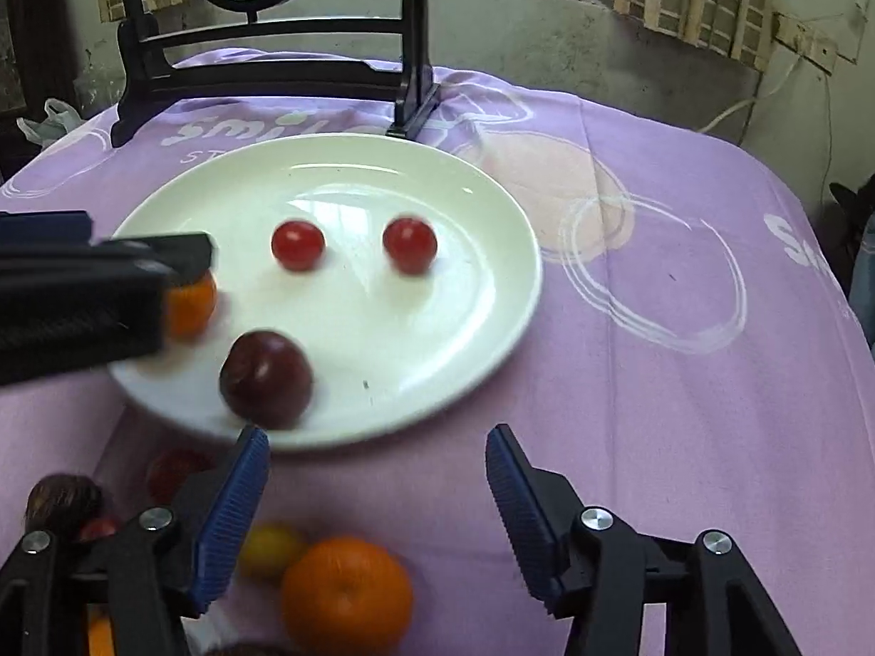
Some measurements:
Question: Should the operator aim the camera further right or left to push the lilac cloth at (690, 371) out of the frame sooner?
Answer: Left

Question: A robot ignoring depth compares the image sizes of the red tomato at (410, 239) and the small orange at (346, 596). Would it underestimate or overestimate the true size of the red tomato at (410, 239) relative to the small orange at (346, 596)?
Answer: Underestimate

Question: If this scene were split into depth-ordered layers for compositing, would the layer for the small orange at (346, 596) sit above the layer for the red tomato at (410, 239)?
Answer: Yes

